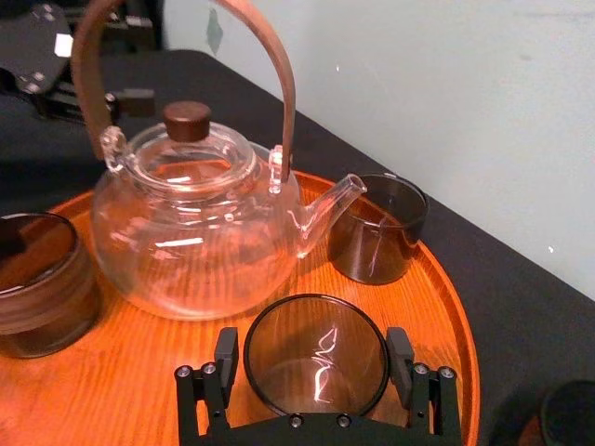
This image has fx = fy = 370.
Is the spot at pixel 447,80 less than 30 inches from the camera?
Answer: Yes.
I need to know: is the spot at pixel 99,361 over 4 inches from the camera?
Answer: Yes.
Depth estimate for the spot at pixel 545,123, please. Report lengths in inches.
Answer: It's roughly 11 inches from the lens.
The spot at pixel 92,18 or the spot at pixel 147,101, which one's closer?
Answer: I'd say the spot at pixel 92,18.
Work out whether the spot at pixel 99,26 or the spot at pixel 383,287 is the more distant one.
Answer: The spot at pixel 383,287 is farther.
What is the true 3D distance from the spot at pixel 545,123 to the spot at pixel 99,26? Report lengths in inches.
Answer: Somewhere around 12 inches.
How much distance lies between the spot at pixel 383,287 and the spot at pixel 99,361, point to point? Report lengths in inches.
Answer: Just about 8 inches.
